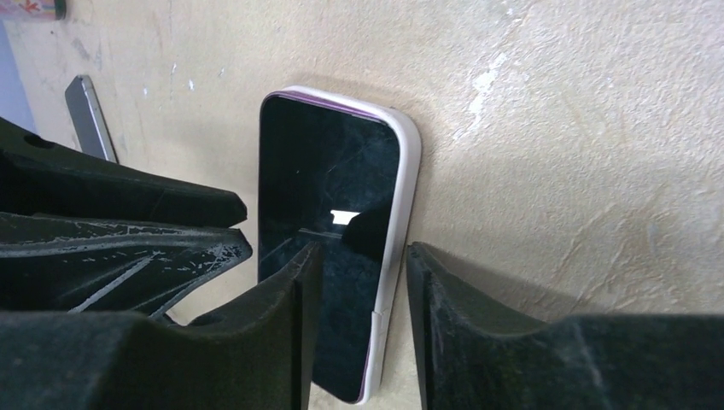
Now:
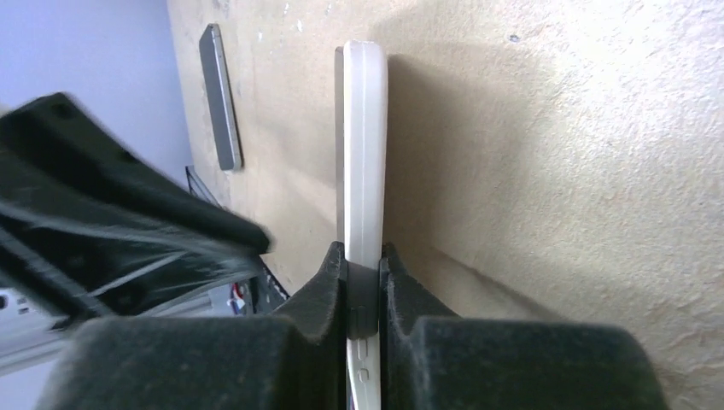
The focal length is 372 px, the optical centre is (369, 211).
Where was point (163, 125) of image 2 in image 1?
hidden
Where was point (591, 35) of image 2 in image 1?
[451, 112]
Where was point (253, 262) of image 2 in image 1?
moved
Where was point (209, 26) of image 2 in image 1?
[78, 78]
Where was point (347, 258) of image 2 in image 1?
on the gripper
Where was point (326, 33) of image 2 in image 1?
[222, 94]
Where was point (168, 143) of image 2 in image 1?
hidden
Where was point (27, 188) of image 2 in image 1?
out of view
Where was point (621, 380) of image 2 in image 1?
on the gripper
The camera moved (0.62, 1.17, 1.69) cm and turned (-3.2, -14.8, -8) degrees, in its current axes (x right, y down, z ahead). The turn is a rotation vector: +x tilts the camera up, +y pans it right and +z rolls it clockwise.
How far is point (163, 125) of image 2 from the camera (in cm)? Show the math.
Match in image 1: hidden, so can't triangulate
Depth by eye ≈ 64.8 cm
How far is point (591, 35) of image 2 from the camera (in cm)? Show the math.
Match in image 1: (451, 112)
Lens distortion: small
With the camera's turn undone = (451, 112) rotated by (3.2, 14.8, 8) degrees = (580, 99)
Disparity in y = 99 - 35 = 64 px
Pixels from centre = 99 - 211 = -112 px
Depth = (focal length × move down - pixels from centre × move ahead) / disparity = (372 × 1.17 - (-112) × 1.69) / 64 = (435.24 - (-189.28)) / 64 = 624.52 / 64 = 9.8 cm
